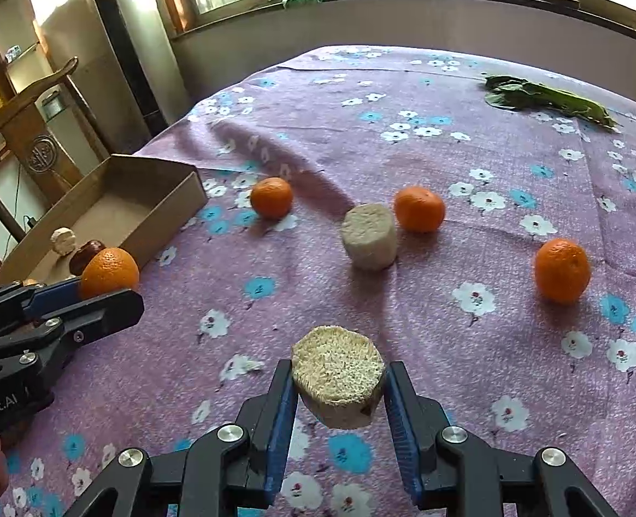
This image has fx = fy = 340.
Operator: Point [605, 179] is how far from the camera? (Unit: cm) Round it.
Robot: 22 centimeters
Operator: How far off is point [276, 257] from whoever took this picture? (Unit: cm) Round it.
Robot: 24 centimeters
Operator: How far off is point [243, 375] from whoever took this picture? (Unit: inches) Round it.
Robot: 7 inches
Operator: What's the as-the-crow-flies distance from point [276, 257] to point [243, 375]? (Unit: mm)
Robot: 89 millimeters
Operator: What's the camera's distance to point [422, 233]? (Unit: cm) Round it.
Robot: 22 centimeters
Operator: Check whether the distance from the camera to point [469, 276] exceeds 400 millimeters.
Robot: no
